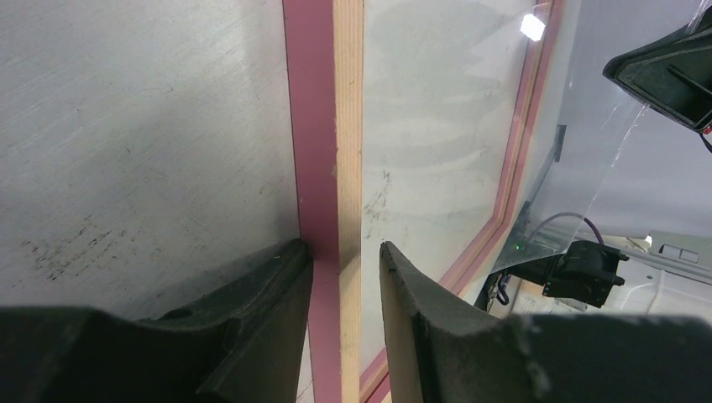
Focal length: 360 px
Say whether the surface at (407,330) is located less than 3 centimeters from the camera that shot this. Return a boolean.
False
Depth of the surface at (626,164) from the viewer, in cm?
69.3 centimeters.
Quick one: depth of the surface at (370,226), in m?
0.196 meters.
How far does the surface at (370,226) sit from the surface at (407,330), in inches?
5.0 inches.
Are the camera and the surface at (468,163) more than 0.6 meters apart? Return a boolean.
False
